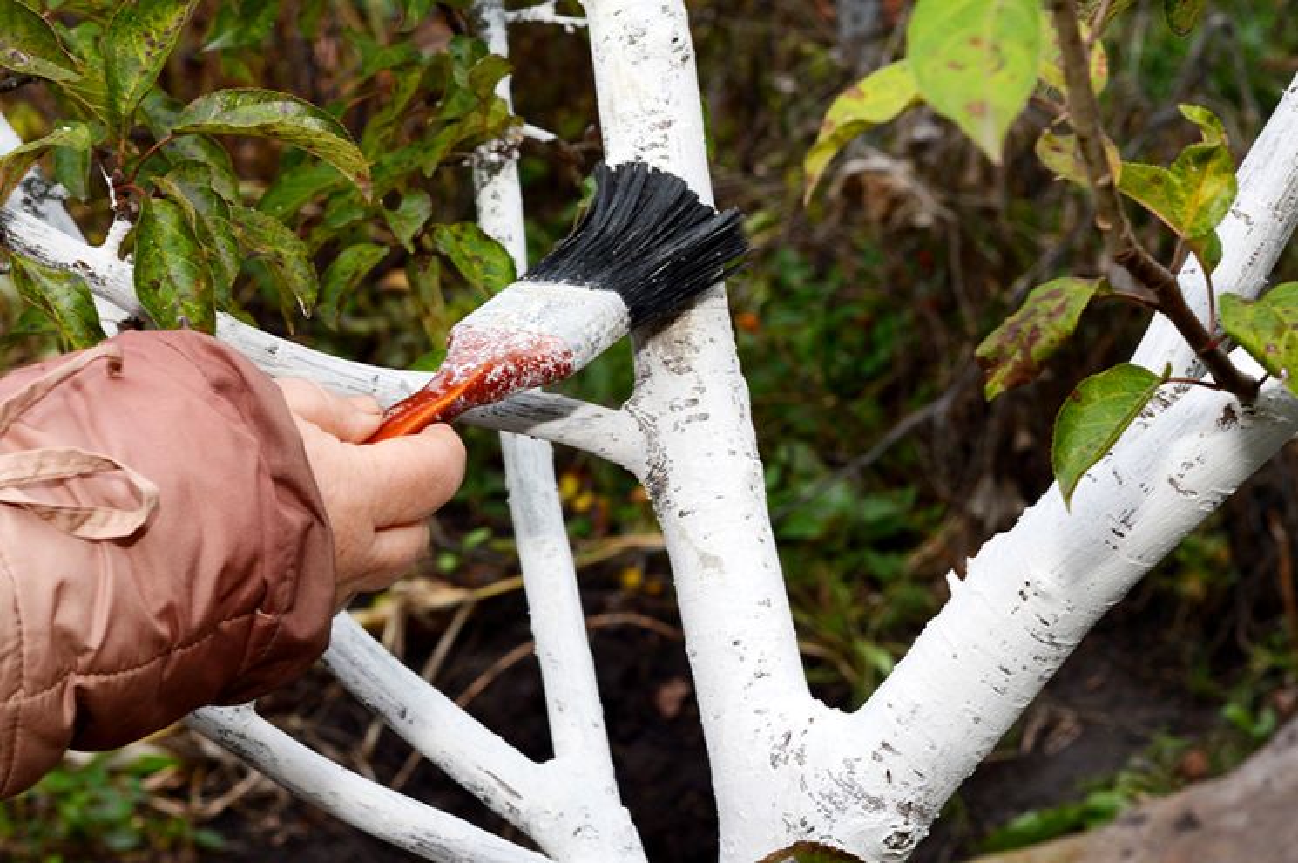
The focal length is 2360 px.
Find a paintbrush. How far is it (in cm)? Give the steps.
Position in the image: (582, 295)
Edge pixels: (370, 438), (736, 211)
Size in pixels = √((736 - 370)² + (438 - 211)²) = 431 px
Physical size ≈ 16.7 cm
Distance = focal length · physical size / size in pixels = 2360 · 16.7 / 431 = 91.4 cm
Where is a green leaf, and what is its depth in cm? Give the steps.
Position in the image: (277, 126)
Edge pixels: (194, 100), (365, 157)
Size in pixels = √((365 - 194)² + (157 - 100)²) = 180 px
Physical size ≈ 6.6 cm
Distance = focal length · physical size / size in pixels = 2360 · 6.6 / 180 = 86.5 cm
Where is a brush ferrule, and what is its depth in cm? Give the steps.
Position in the image: (554, 316)
Edge pixels: (455, 325), (629, 323)
Size in pixels = √((629 - 455)² + (325 - 323)²) = 174 px
Physical size ≈ 6.7 cm
Distance = focal length · physical size / size in pixels = 2360 · 6.7 / 174 = 90.9 cm
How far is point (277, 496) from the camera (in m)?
0.79
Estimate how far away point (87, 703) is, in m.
0.77
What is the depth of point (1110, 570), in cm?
82.0
